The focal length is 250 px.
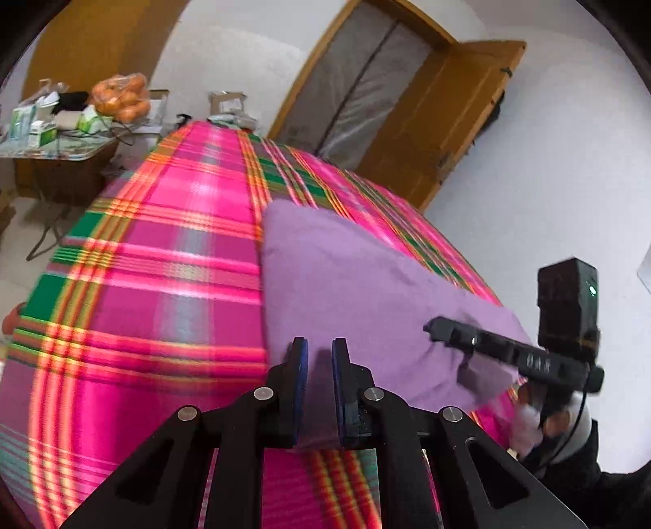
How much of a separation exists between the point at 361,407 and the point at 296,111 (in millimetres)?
1982

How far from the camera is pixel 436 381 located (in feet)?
0.542

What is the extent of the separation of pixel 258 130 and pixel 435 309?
1599 mm

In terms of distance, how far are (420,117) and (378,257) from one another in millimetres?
1598

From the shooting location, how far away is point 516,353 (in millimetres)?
135

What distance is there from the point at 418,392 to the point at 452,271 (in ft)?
1.241

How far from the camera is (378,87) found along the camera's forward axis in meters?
1.535

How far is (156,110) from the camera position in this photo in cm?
98.4

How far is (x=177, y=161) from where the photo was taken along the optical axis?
26.2cm

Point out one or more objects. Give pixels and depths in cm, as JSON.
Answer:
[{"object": "pink plaid bedspread", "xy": [163, 252], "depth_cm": 15.2}, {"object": "purple garment", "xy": [346, 285], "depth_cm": 19.0}, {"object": "wooden door", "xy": [448, 102], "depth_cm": 107.8}]

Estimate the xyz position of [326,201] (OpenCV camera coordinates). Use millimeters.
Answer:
(5, -126, 389)

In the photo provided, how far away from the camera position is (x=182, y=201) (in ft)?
0.681

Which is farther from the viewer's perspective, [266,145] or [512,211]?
[512,211]

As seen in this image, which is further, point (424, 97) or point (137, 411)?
point (424, 97)

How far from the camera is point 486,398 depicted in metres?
0.179

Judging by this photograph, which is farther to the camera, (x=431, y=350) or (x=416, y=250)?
(x=416, y=250)

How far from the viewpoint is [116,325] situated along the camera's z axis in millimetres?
99

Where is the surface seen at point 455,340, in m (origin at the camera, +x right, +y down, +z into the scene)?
(0.109, 0.051, 0.183)
